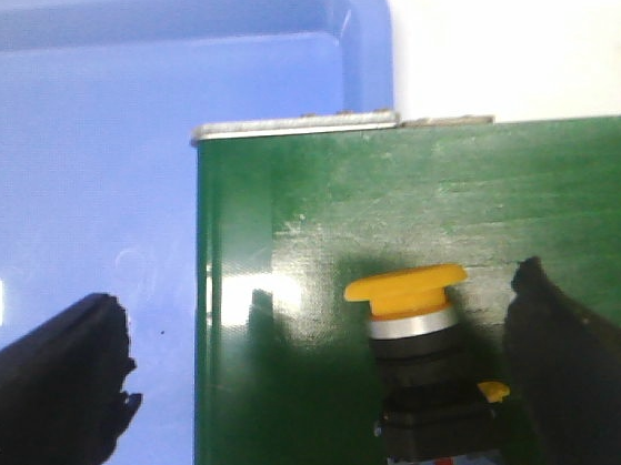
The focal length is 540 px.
Input: Camera-to-button seen at (410, 341) range?
Output: 0.176 m
Input: I'd like to know how much farther the blue tray seen at (94, 158) is than the green belt seen at (582, 203) from where the camera is.
Output: 0.095 m
Input: How far back from the lens is the thin metal strip seen at (294, 124)?
Output: 0.205 m
Input: Say the depth of point (391, 346).
Output: 0.178 m
Input: Report the depth value at point (163, 108).
Output: 0.281 m
Input: Depth reading at point (384, 438)?
Output: 0.173 m
Input: From the camera's point of view, is point (488, 28) or point (538, 199) farther away?
Output: point (488, 28)
